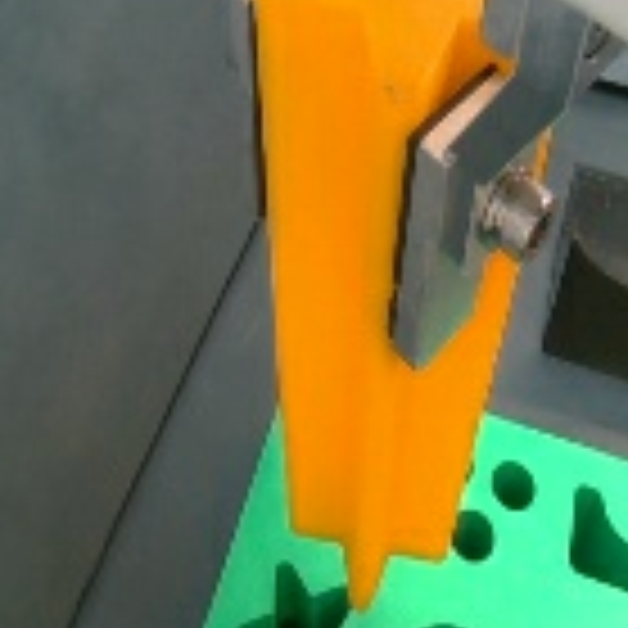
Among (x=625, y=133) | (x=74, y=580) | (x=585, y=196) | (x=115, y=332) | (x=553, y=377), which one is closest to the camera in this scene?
(x=74, y=580)

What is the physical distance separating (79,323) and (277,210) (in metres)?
0.278

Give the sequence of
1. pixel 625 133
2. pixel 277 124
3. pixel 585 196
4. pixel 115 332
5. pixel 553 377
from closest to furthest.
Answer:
pixel 277 124, pixel 115 332, pixel 553 377, pixel 585 196, pixel 625 133

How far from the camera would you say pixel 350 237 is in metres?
0.153

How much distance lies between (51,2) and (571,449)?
351mm

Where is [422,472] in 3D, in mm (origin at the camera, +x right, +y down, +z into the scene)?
(29, 32, 191)

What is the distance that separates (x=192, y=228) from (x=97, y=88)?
8.6cm

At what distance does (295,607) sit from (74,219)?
0.681 feet

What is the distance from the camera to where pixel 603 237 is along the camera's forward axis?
1.626ft

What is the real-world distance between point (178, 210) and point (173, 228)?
11 millimetres

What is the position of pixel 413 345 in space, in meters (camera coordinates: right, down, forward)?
(0.021, 0.005, 0.147)

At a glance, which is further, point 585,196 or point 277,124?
point 585,196

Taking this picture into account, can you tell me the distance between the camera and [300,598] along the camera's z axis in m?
0.342

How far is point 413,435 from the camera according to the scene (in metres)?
0.185

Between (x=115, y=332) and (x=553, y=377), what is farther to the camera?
(x=553, y=377)

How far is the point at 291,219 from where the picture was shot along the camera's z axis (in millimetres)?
153

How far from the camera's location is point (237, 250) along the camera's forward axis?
1.627 feet

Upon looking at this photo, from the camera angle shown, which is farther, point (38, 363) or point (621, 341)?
point (621, 341)

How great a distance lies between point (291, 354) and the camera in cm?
17.4

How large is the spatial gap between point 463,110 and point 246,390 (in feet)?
1.090

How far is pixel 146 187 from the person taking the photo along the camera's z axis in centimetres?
45.0

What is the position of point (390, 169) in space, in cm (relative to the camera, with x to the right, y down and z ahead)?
(1.4, -2.0, 13.6)

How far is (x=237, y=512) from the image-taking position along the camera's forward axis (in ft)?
1.317
